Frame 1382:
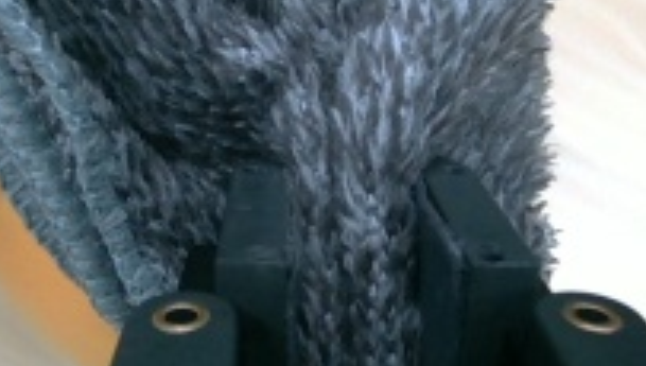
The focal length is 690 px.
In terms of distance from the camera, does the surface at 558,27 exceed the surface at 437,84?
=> Yes
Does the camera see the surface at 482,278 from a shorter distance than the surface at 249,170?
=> Yes
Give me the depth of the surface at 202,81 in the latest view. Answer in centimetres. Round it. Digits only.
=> 9
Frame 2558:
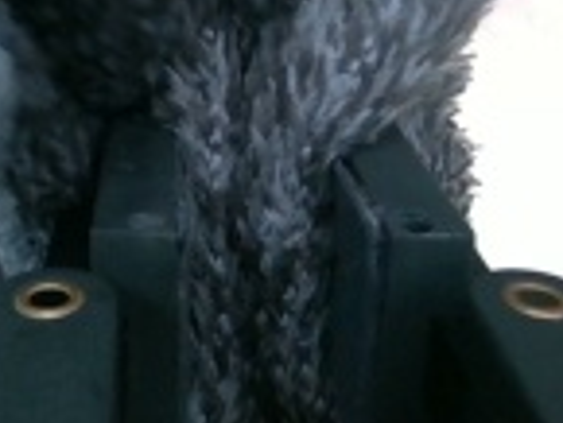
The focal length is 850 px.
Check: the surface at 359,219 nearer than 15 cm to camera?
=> Yes
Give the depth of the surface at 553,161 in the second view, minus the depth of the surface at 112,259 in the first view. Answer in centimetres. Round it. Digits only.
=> 12
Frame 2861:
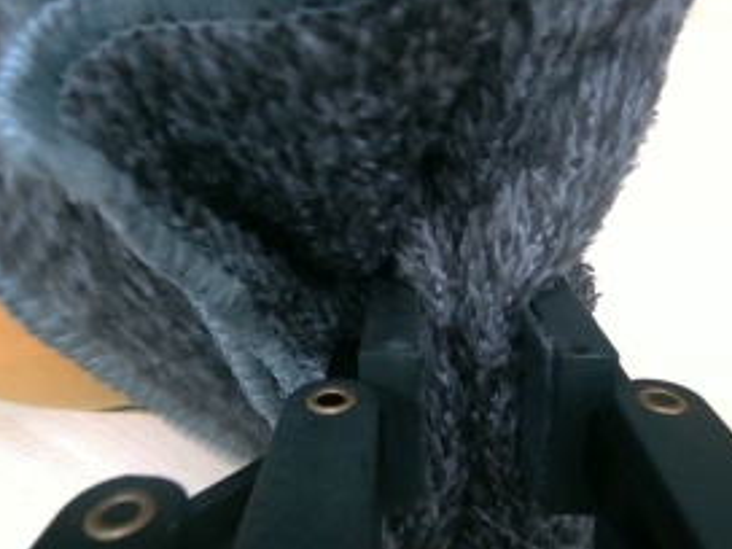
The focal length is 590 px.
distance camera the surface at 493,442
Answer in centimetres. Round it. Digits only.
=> 9
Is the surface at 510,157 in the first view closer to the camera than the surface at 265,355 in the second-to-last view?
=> No
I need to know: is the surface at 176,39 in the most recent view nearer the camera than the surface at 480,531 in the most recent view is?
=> Yes
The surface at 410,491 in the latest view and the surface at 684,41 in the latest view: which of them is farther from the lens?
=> surface at 684,41 in the latest view
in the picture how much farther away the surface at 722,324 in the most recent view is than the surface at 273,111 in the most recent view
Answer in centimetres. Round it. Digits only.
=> 12
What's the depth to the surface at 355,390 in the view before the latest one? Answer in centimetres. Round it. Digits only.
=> 8
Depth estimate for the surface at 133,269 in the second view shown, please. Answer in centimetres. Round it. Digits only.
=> 7
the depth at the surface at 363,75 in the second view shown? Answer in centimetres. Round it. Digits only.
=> 8
